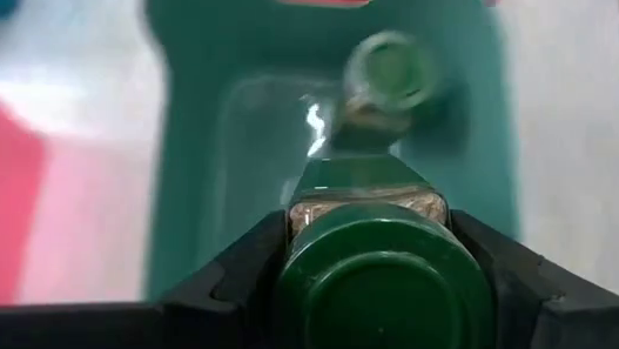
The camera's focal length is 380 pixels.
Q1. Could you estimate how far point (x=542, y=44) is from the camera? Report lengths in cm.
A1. About 32.5 cm.

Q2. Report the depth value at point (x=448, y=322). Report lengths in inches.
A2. About 2.7 in.

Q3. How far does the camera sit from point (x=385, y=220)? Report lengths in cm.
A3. About 7.1 cm.

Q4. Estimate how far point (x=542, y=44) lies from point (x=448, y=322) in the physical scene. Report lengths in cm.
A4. About 34.6 cm.

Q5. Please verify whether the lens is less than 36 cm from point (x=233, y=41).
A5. Yes.

